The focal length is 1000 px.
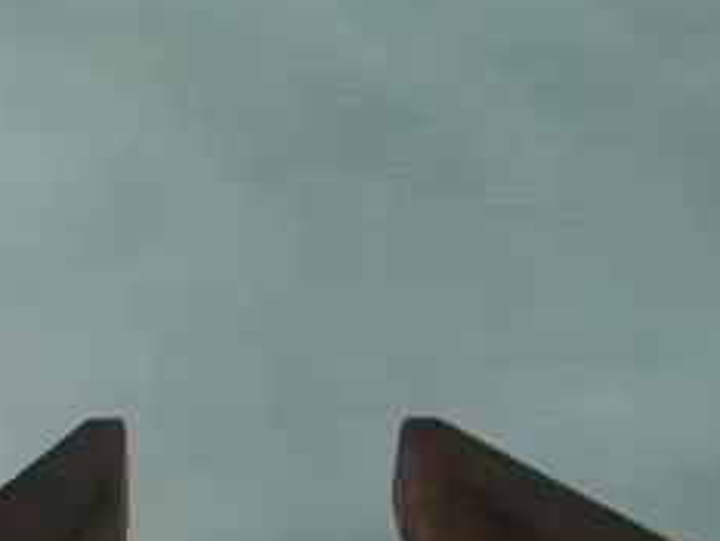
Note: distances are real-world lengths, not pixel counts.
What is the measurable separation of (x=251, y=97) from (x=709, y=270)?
0.070 metres

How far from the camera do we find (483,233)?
0.154m

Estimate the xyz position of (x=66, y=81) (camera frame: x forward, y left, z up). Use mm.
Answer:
(151, 45, 29)

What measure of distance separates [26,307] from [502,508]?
0.327 feet

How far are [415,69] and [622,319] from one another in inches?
1.88

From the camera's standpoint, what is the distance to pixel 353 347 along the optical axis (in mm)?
158

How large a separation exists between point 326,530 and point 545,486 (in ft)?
0.267

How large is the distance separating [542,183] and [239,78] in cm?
4.7

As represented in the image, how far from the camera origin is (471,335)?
0.516 feet

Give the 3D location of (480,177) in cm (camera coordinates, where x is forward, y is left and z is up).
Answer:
(15.2, -1.7, 1.3)

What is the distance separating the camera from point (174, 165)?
6.03 inches

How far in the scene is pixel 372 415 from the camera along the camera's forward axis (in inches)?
6.33

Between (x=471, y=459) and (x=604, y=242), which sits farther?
(x=604, y=242)

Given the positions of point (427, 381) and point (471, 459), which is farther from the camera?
point (427, 381)

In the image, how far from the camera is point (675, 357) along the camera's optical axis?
15.7 cm

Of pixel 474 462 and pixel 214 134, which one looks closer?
pixel 474 462

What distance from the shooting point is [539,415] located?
160 mm

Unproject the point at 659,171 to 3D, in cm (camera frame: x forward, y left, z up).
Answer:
(15.1, -4.1, 1.4)

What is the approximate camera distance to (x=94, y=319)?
159mm

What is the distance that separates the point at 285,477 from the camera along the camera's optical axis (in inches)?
6.44
